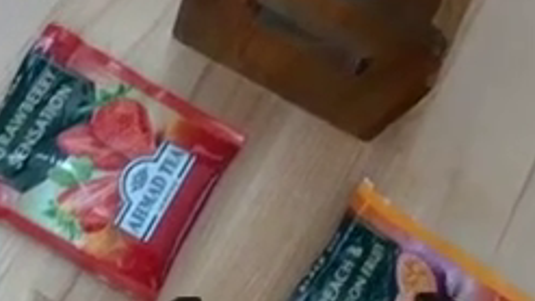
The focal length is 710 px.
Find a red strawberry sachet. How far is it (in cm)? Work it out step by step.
Location: (94, 161)
Edge pixels: (44, 242), (138, 74)
Size in pixels = sqrt((138 - 44)**2 + (242 - 74)**2) = 193 px
Real size ~ 6.3 cm
Depth = focal length * real size / size in pixels = 710 * 6.3 / 193 = 23.2 cm
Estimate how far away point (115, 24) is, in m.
0.238
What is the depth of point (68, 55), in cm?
22.9
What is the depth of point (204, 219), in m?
0.229
